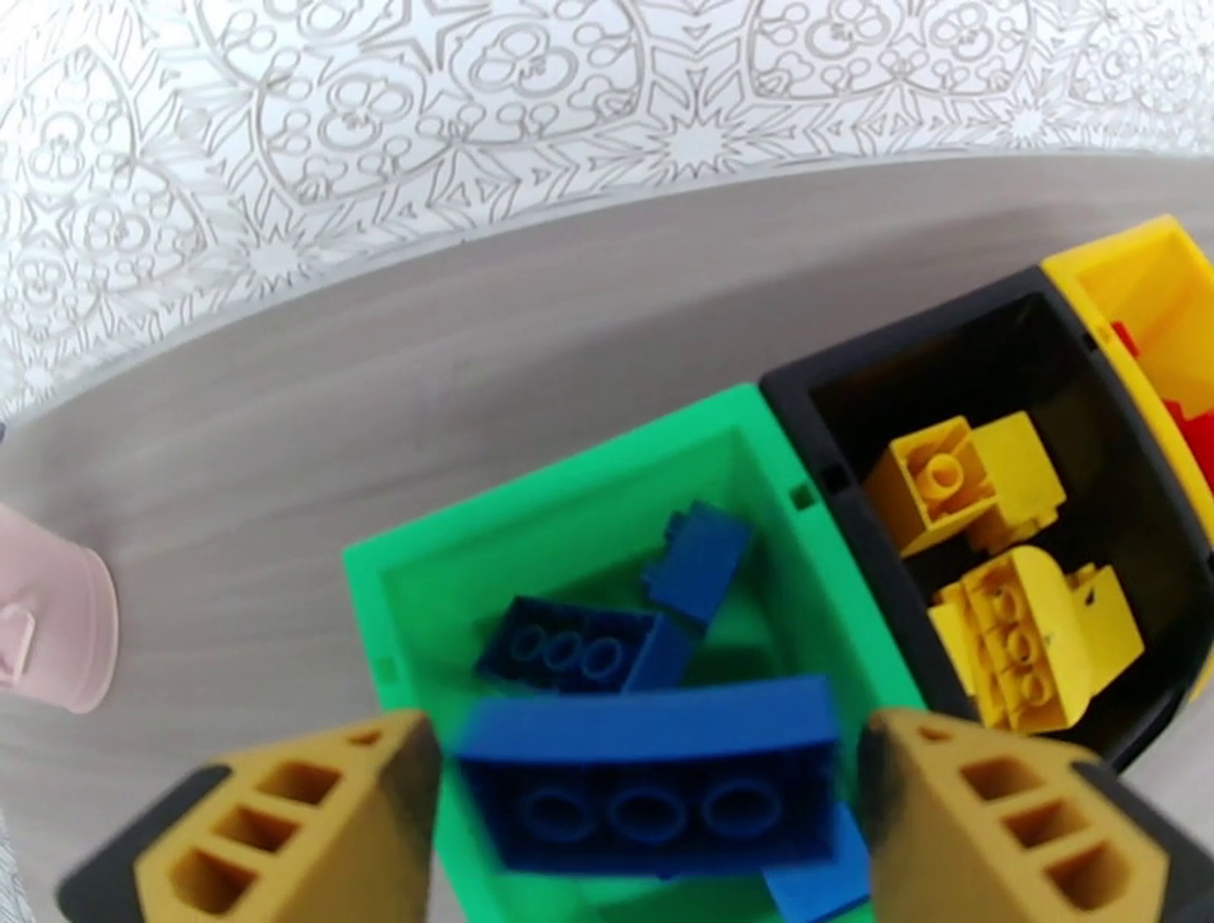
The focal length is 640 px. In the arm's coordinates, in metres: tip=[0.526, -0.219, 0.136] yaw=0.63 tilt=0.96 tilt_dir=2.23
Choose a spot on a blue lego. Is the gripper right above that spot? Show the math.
Blue lego: at (710, 781)
Where the gripper would land: (652, 753)
Offset right in the picture ≈ 0.009 m
Offset up in the picture ≈ -0.006 m
Picture right, in the arm's axes = (cos(yaw), sin(yaw)) = (cos(0.63), sin(0.63)) = (0.808, 0.589)
Picture up, in the arm's axes = (-sin(yaw), cos(yaw)) = (-0.589, 0.808)
Move = offset right × picture right + offset up × picture up = 0.009 × (0.808, 0.589) + (-0.006) × (-0.589, 0.808) = (0.011, 0.000) m
New position = tip + move = (0.526, -0.219) + (0.011, 0.000) = (0.537, -0.219) m
Distance to move = √(0.011² + 0.000²) = 0.011 m
Lined up (within 0.02 m)? 0.011 < 0.02, so yes
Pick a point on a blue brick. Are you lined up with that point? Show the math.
Blue brick: at (689, 582)
Where the gripper would land: (652, 753)
Offset right in the picture ≈ 0.011 m
Offset up in the picture ≈ 0.047 m
Picture right, in the arm's axes = (cos(yaw), sin(yaw)) = (cos(0.63), sin(0.63)) = (0.808, 0.589)
Picture up, in the arm's axes = (-sin(yaw), cos(yaw)) = (-0.589, 0.808)
Move = offset right × picture right + offset up × picture up = 0.011 × (0.808, 0.589) + 0.047 × (-0.589, 0.808) = (-0.019, 0.044) m
New position = tip + move = (0.526, -0.219) + (-0.019, 0.044) = (0.507, -0.175) m
Distance to move = √((-0.019)² + 0.044²) = 0.048 m
Lined up (within 0.02 m)? 0.048 ≥ 0.02, so no
